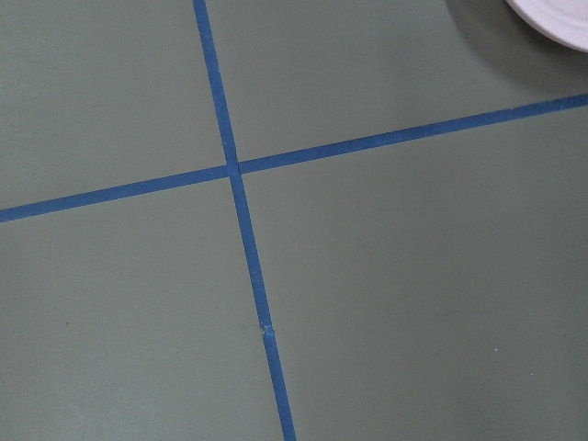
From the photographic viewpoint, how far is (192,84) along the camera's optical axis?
0.35 metres

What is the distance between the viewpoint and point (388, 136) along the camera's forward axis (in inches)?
13.95

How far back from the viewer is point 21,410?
0.36m

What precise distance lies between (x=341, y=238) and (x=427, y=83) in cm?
14.7

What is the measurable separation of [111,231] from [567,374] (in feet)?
1.33

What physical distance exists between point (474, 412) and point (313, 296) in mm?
172

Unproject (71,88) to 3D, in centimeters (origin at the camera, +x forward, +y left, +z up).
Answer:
(34.6, 18.1, 10.9)

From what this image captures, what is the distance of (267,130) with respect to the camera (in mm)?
352

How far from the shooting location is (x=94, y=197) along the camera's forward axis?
351 millimetres

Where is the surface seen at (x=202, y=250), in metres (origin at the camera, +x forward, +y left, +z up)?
(0.355, 0.076, -0.023)

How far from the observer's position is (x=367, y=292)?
36.0 centimetres

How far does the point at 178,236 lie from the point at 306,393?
0.560 feet

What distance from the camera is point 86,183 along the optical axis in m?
0.35

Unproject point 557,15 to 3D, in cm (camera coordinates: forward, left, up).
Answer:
(33.7, -20.9, 16.5)

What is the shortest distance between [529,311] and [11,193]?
444 millimetres

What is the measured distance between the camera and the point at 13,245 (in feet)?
1.15

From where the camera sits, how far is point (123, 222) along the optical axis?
0.35m

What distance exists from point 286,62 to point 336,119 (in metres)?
0.06
